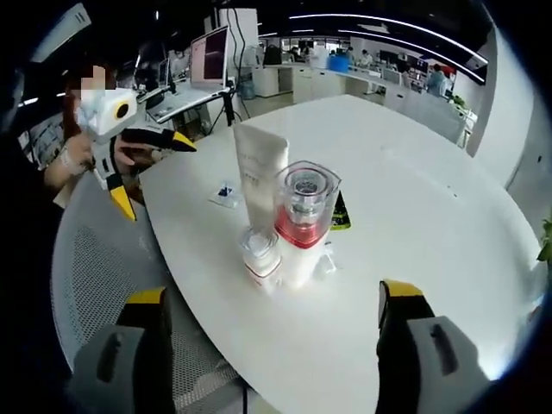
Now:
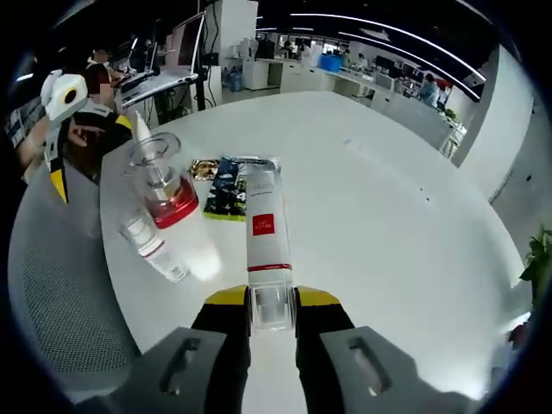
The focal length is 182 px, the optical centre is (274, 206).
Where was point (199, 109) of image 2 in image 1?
[229, 122]
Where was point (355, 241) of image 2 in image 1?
[407, 237]
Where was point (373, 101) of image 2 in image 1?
[386, 98]
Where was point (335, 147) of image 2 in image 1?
[374, 155]
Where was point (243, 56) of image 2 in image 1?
[251, 64]
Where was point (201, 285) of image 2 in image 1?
[294, 292]
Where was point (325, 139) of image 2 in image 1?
[363, 147]
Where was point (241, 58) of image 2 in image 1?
[249, 66]
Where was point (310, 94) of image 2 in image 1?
[333, 100]
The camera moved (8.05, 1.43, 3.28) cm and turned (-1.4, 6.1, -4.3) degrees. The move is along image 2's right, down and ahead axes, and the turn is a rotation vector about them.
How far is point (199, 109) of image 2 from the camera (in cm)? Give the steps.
In image 1: (229, 122)
Lens distortion: too large to triangulate
Depth by eye ≈ 67.6 cm
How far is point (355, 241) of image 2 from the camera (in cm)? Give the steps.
In image 1: (407, 237)
Lens distortion: too large to triangulate
Depth by eye ≈ 24.4 cm
